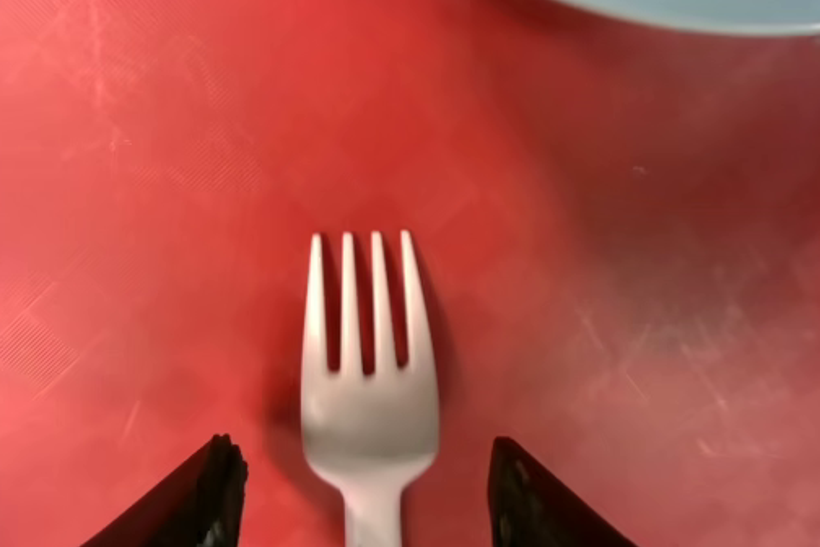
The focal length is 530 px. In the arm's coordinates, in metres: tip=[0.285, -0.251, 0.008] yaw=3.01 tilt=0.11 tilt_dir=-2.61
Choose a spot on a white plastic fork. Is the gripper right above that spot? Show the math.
White plastic fork: pixel (368, 414)
Where the gripper would land: (359, 440)
Gap right in the image ≈ 0.002 m
Gap up in the image ≈ 0.005 m
Image right, in the arm's axes = (cos(yaw), sin(yaw)) = (cos(3.01), sin(3.01)) = (-0.991, 0.131)
Image up, in the arm's axes = (-sin(yaw), cos(yaw)) = (-0.131, -0.991)
Move = gap right × image right + gap up × image up = 0.002 × (-0.991, 0.131) + 0.005 × (-0.131, -0.991) = (-0.003, -0.005) m
New position = tip + move = (0.285, -0.251) + (-0.003, -0.005) = (0.282, -0.256) m
Length of the move = √((-0.003)² + (-0.005)²) = 0.006 m
Lined up (within 0.02 m)? 0.006 < 0.02, so yes
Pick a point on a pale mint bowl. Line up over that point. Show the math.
Pale mint bowl: pixel (729, 8)
Where the gripper would land: (359, 440)
Gap right in the image ≈ 0.057 m
Gap up in the image ≈ 0.076 m
Image right, in the arm's axes = (cos(yaw), sin(yaw)) = (cos(3.01), sin(3.01)) = (-0.991, 0.131)
Image up, in the arm's axes = (-sin(yaw), cos(yaw)) = (-0.131, -0.991)
Move = gap right × image right + gap up × image up = 0.057 × (-0.991, 0.131) + 0.076 × (-0.131, -0.991) = (-0.066, -0.068) m
New position = tip + move = (0.285, -0.251) + (-0.066, -0.068) = (0.219, -0.319) m
Length of the move = √((-0.066)² + (-0.068)²) = 0.095 m
Already lined up (within 0.02 m)? 0.095 ≥ 0.02, so no
